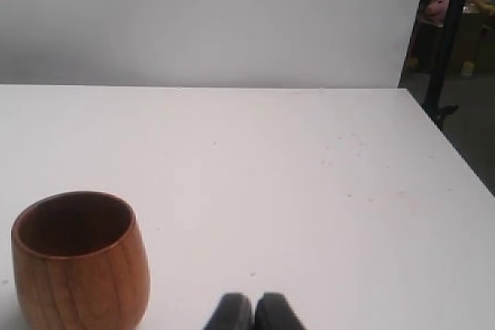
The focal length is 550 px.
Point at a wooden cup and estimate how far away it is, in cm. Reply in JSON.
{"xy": [78, 246], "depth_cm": 35.8}
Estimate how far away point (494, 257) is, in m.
0.434
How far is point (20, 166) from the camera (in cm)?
51.3
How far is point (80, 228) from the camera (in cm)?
35.2
